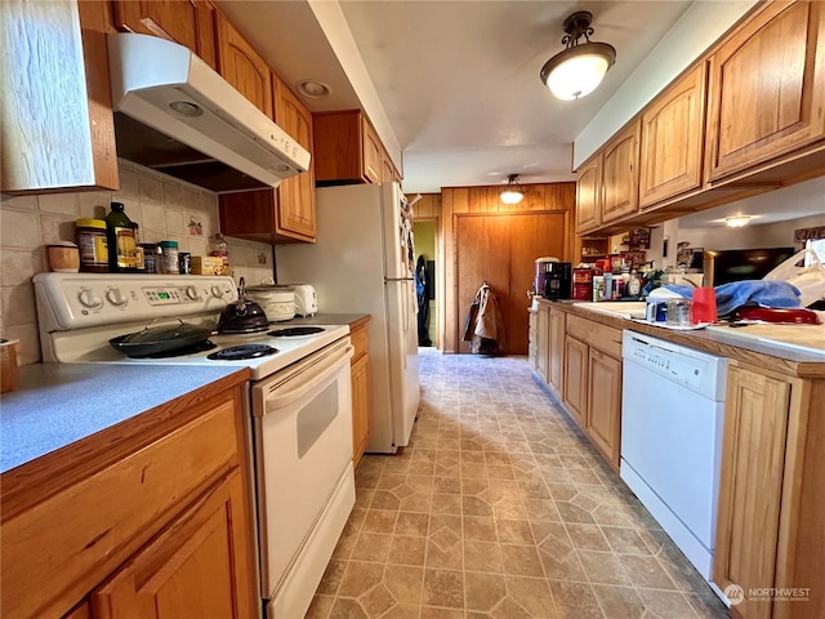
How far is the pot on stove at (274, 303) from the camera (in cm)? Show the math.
Edge pixels: (245, 295), (295, 295)
Physical size ≈ 24.7 cm
Size in the image = 295 − 245 = 50 px
Focal length ≈ 340 px
Distance from the camera = focal length × physical size / size in the image = 340 × 24.7 / 50 = 168.0 cm
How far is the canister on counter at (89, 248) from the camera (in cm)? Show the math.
Edge pixels: (89, 218), (94, 272)
Physical size ≈ 16.3 cm
Size in the image = √((94 − 89)² + (272 − 218)²) = 54 px
Distance from the camera = focal length × physical size / size in the image = 340 × 16.3 / 54 = 102.6 cm
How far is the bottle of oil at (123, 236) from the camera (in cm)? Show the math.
Edge pixels: (119, 201), (124, 272)
Physical size ≈ 22.6 cm
Size in the image = √((124 − 119)² + (272 − 201)²) = 71 px
Distance from the camera = focal length × physical size / size in the image = 340 × 22.6 / 71 = 108.2 cm
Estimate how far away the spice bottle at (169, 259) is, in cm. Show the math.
Edge pixels: (168, 240), (172, 274)
Physical size ≈ 13.0 cm
Size in the image = √((172 − 168)² + (274 − 240)²) = 34 px
Distance from the camera = focal length × physical size / size in the image = 340 × 13.0 / 34 = 130.0 cm
